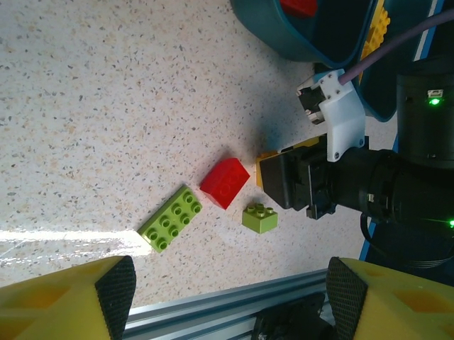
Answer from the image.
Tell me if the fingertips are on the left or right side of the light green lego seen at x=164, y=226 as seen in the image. right
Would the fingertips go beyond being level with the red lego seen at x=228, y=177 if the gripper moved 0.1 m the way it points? no
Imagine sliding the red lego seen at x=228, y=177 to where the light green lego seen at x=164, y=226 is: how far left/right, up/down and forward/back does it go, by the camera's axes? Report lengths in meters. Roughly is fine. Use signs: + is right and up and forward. [-0.06, -0.05, -0.02]
